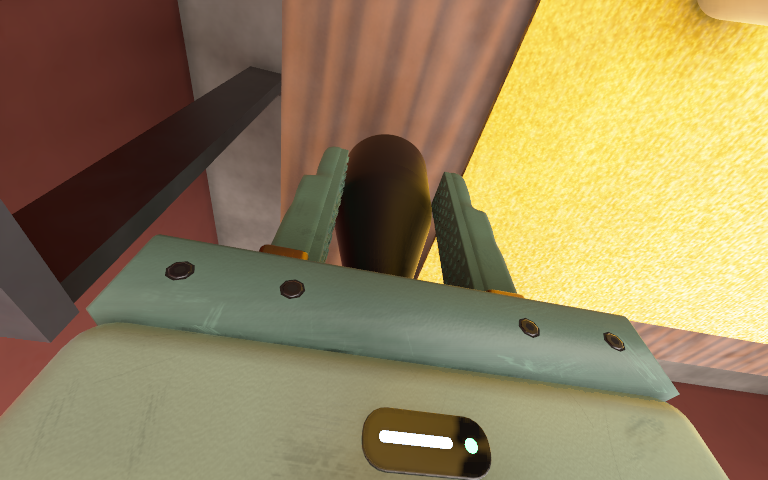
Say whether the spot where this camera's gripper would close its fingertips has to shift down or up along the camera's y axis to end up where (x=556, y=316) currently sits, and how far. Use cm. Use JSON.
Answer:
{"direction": "down", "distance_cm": 4.8}

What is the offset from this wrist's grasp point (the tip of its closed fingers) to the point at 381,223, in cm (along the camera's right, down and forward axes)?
(-0.5, 2.3, -2.1)

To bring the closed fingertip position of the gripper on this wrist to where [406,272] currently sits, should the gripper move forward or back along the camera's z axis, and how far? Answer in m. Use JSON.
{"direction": "back", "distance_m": 0.027}

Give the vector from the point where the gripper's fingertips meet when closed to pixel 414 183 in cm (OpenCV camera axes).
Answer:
(1.1, 0.3, -0.2)

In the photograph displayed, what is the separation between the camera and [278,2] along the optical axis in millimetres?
762

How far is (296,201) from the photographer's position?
0.336ft

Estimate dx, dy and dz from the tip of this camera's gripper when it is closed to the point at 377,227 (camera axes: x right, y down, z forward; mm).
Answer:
(-7, 25, -22)

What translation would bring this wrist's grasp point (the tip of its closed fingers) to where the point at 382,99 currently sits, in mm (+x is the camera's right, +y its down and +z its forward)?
(-5, -73, 74)

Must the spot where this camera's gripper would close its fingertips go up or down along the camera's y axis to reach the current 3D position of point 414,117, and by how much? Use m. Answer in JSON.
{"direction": "up", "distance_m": 0.063}

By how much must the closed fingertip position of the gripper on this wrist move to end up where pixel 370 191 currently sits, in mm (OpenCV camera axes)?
(-10, 8, -11)

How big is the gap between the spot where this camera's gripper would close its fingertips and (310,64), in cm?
12.2

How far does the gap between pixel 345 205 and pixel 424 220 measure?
0.124 feet

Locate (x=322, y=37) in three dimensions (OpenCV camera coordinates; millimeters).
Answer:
(-40, -132, 200)

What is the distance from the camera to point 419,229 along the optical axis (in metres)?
0.139

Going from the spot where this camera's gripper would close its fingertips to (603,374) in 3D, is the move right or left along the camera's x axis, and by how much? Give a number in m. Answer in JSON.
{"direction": "right", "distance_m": 0.040}

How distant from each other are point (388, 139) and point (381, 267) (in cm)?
8.7

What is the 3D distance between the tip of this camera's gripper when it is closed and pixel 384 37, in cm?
11.3

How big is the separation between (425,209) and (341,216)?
0.040 m

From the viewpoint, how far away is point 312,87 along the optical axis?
0.220m

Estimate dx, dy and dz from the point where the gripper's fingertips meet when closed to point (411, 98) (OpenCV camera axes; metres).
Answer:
(0.016, -0.073, 0.073)
